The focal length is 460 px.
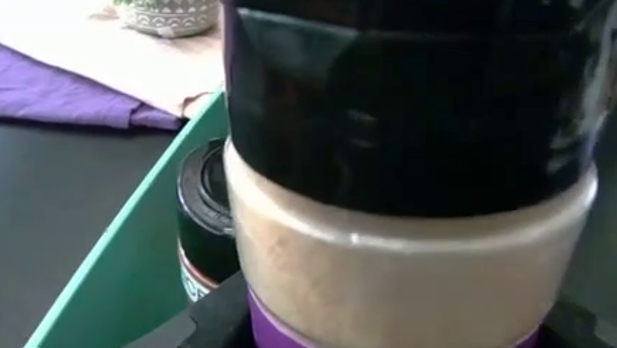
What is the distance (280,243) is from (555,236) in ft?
0.11

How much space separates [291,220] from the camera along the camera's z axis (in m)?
0.06

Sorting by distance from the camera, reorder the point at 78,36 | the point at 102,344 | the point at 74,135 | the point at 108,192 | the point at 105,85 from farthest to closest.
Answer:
the point at 78,36, the point at 105,85, the point at 74,135, the point at 108,192, the point at 102,344

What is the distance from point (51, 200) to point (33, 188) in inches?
0.61

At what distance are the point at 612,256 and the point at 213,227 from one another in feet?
0.92

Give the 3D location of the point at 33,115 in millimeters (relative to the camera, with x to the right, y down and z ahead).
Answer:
(-175, -37, 295)

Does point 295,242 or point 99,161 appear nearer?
point 295,242

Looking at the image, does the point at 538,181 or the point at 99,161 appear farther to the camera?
the point at 99,161

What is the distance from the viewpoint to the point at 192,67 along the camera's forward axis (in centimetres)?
36.2

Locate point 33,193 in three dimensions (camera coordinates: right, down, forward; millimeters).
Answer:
(-150, 11, 251)

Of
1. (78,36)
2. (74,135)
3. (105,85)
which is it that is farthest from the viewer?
(78,36)

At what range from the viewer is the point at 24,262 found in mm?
219

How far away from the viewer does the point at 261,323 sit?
0.226 ft

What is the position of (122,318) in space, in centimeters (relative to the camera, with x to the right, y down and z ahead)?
(-5.7, 4.5, 14.0)

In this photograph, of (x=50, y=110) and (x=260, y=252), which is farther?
(x=50, y=110)

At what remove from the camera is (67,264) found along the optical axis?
22.1 centimetres

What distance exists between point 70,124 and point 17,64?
0.08m

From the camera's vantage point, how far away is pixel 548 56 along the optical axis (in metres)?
0.04

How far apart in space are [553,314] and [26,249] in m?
0.23

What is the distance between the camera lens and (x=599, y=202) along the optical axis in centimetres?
32.5

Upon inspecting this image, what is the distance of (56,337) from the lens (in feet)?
0.36

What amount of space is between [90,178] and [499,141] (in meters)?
0.26

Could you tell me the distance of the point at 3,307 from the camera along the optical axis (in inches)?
7.87
